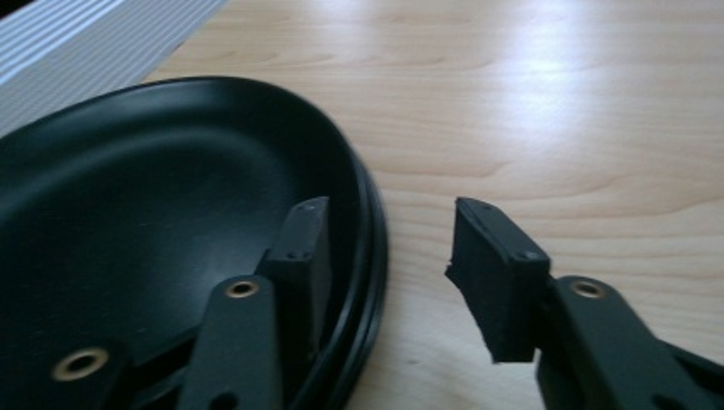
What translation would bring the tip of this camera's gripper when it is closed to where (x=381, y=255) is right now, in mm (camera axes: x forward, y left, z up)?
(16, 2, -11)

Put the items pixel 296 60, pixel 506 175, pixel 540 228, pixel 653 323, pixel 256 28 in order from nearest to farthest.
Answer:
pixel 653 323
pixel 540 228
pixel 506 175
pixel 296 60
pixel 256 28

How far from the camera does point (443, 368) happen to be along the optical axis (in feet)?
0.445

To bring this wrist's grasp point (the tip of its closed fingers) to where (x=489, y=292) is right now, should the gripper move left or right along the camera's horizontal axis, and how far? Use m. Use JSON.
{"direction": "right", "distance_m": 0.019}

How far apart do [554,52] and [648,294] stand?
0.175 meters

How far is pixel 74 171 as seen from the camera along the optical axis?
7.59 inches

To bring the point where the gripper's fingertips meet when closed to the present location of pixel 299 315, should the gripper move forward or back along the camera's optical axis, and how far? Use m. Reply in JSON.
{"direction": "back", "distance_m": 0.041}

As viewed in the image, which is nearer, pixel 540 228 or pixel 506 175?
pixel 540 228

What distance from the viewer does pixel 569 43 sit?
252 mm

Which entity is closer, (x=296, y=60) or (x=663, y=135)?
(x=663, y=135)

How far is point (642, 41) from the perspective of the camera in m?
0.241

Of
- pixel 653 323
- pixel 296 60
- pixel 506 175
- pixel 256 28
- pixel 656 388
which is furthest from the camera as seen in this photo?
pixel 256 28

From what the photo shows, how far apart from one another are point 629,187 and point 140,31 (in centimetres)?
43.5

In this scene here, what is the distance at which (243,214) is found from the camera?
176 millimetres

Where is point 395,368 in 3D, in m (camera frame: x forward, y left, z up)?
(0.138, -0.013, -0.061)

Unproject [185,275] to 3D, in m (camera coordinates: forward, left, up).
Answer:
(0.163, 0.077, -0.031)

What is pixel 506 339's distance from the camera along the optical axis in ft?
0.251

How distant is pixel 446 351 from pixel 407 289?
29 millimetres

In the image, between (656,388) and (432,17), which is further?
(432,17)

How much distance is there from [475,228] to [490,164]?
0.118 meters

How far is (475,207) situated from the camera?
0.095m

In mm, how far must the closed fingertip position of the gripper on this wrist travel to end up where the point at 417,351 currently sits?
58

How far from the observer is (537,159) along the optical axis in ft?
0.628

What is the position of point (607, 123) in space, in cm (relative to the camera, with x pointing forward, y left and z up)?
(20.0, -13.3, 4.4)

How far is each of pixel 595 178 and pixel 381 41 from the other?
0.187 meters

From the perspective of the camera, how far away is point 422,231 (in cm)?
17.4

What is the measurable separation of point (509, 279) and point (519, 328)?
0.012 meters
